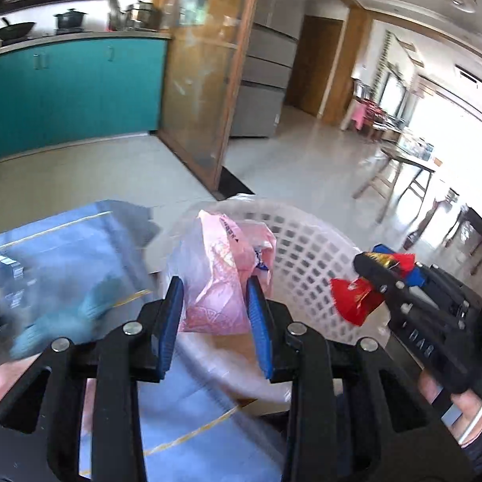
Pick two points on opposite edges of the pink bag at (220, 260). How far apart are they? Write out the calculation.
True size ≈ 6.3 cm
Endpoints: (205, 332), (229, 218)
Size in the image = √((229 - 205)² + (332 - 218)²) = 116 px
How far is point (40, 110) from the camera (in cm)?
112.8
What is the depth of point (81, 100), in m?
1.251
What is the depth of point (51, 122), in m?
1.222
